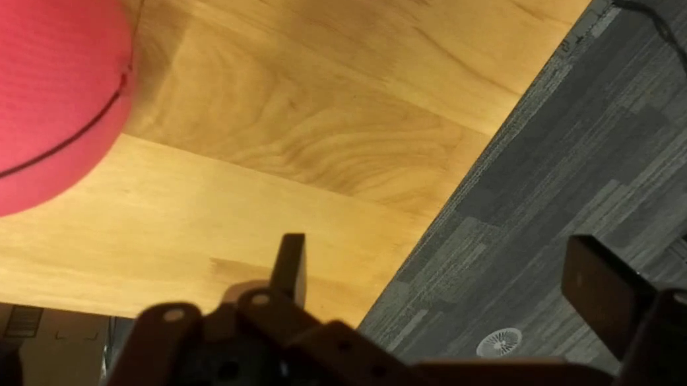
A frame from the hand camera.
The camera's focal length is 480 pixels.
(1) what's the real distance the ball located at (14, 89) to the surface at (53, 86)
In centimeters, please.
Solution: 1.2 cm.
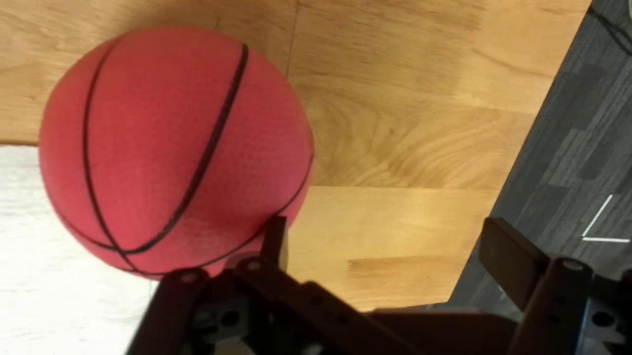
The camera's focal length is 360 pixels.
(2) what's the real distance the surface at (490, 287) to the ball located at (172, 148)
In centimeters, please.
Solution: 227.4 cm.
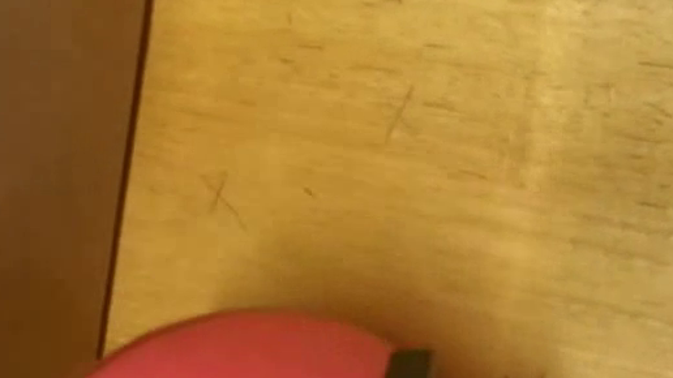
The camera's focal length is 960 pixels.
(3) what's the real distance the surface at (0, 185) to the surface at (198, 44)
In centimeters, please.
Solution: 6.8 cm.
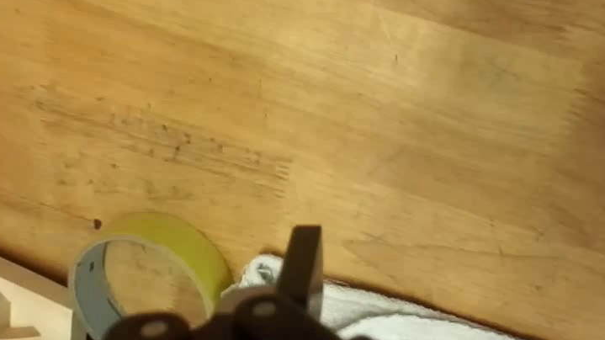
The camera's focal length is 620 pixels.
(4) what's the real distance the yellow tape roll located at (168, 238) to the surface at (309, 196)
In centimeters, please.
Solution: 7.4 cm.
